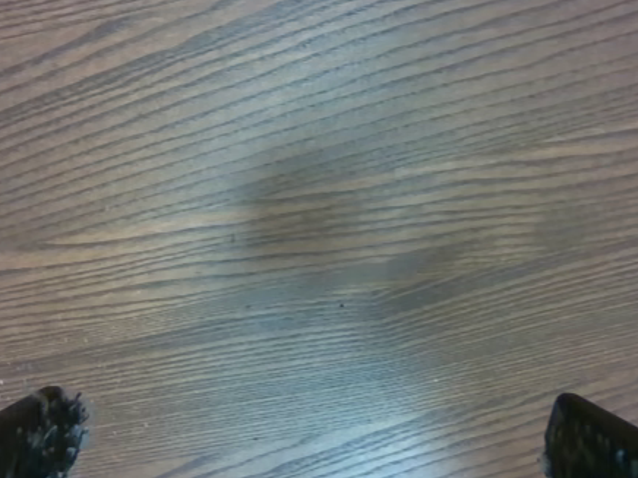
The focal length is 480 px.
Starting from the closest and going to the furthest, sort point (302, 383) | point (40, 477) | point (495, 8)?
point (40, 477) → point (495, 8) → point (302, 383)

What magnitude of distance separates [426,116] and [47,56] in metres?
0.23

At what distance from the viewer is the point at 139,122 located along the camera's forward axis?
11.27 inches

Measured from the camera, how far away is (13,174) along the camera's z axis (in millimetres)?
290

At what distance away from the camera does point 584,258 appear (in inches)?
11.90

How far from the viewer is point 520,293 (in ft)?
1.00

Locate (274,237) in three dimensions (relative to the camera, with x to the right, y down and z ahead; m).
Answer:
(-0.028, -0.001, 0.298)

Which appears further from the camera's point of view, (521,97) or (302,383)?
(302,383)

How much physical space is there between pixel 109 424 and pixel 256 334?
119 mm

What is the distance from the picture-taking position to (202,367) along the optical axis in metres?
0.31

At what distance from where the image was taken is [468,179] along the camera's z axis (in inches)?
11.57

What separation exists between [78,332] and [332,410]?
0.571 feet

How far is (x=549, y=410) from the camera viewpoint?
12.53 inches

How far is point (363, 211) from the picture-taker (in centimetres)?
29.6

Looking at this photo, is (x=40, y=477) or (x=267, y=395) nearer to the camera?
(x=40, y=477)

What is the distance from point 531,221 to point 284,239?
15.6 cm

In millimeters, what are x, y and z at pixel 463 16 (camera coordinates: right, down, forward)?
(85, -131, 279)

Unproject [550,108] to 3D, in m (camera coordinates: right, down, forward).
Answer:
(0.142, -0.079, 0.288)

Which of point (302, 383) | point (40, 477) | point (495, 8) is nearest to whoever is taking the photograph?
point (40, 477)

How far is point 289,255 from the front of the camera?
0.30 meters

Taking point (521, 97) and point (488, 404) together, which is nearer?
point (521, 97)

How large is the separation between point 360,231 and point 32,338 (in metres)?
0.22

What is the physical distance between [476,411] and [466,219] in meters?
0.13
